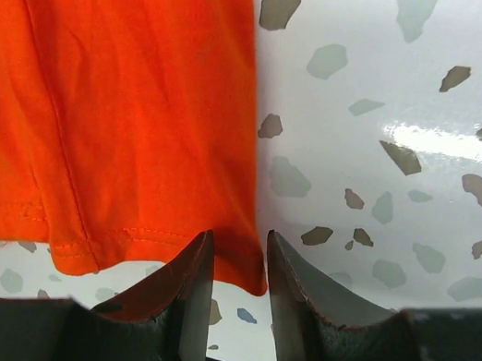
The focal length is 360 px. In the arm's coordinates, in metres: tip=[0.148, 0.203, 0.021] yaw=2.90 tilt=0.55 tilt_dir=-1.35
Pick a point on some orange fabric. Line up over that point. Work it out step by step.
Orange fabric: at (99, 87)
Where the gripper would land: (243, 233)
Error right in the picture ≈ -0.062 m
Error up in the picture ≈ 0.059 m
Picture right, in the arm's axes = (cos(yaw), sin(yaw)) = (cos(2.90), sin(2.90)) = (-0.971, 0.239)
Picture up, in the arm's axes = (-sin(yaw), cos(yaw)) = (-0.239, -0.971)
Move = error right * picture right + error up * picture up = -0.062 * (-0.971, 0.239) + 0.059 * (-0.239, -0.971) = (0.046, -0.072) m
Target = tip + move = (0.148, 0.203) + (0.046, -0.072) = (0.194, 0.131) m
Length of the move = sqrt(0.046^2 + (-0.072)^2) = 0.085 m
Already lined up (within 0.02 m)? 0.085 >= 0.02, so no
